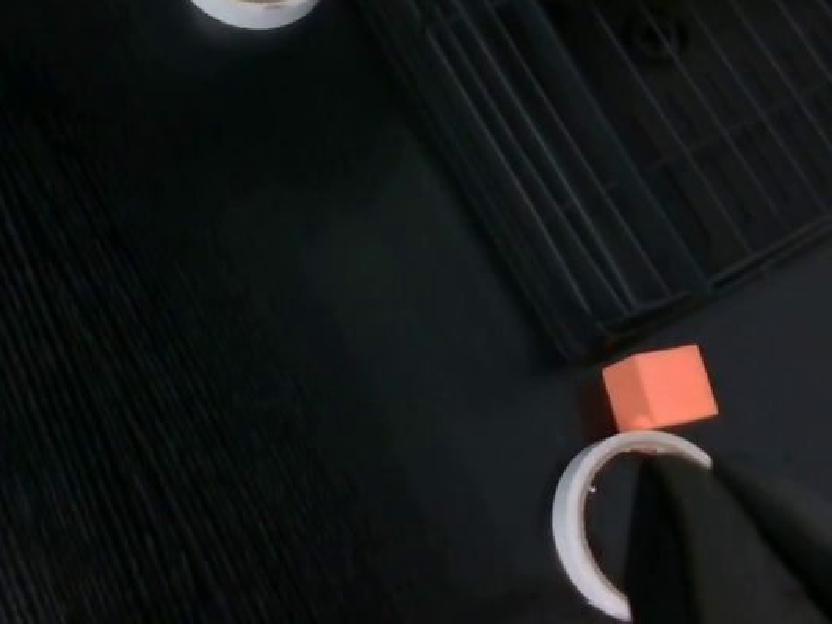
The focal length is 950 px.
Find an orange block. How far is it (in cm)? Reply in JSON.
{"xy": [661, 386], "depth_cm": 48.6}
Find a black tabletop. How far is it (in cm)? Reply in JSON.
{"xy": [110, 312], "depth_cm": 47.8}
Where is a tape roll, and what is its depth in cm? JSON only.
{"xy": [599, 521], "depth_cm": 49.4}
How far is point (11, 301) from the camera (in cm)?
47.1
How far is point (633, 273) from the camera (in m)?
0.532
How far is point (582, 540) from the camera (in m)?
0.471
